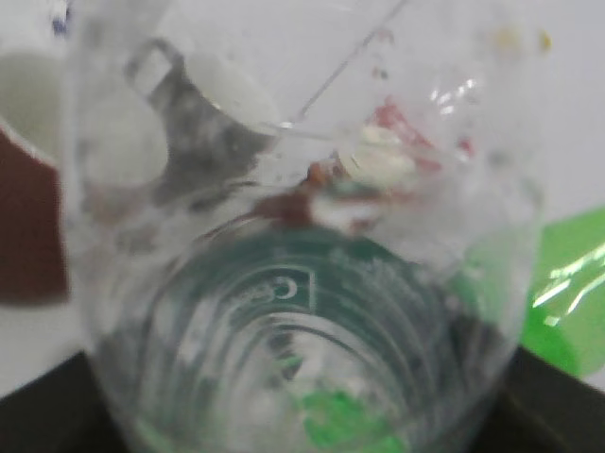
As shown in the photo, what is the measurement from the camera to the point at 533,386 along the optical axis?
2.75 inches

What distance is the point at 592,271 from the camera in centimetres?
15.7

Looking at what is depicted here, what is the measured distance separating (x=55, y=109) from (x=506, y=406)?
10.10 inches

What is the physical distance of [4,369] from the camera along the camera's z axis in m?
0.19

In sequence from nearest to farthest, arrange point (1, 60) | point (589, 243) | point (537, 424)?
point (537, 424) → point (589, 243) → point (1, 60)

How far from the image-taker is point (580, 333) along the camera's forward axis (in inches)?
6.28

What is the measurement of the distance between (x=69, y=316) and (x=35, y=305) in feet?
0.05

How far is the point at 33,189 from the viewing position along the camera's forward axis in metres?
0.17

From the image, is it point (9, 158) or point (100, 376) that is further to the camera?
point (9, 158)

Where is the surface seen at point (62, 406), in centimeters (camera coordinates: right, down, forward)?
(-3.4, 2.8, 6.5)

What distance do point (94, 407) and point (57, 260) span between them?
154mm

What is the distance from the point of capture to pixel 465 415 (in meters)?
0.07

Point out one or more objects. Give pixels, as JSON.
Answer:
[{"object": "cestbon", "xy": [292, 283]}]

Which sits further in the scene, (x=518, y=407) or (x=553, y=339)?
(x=553, y=339)

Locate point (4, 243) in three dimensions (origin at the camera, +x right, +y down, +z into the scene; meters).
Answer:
(-0.116, 0.013, 0.181)

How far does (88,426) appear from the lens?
0.197 ft

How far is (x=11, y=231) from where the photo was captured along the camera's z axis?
179 mm
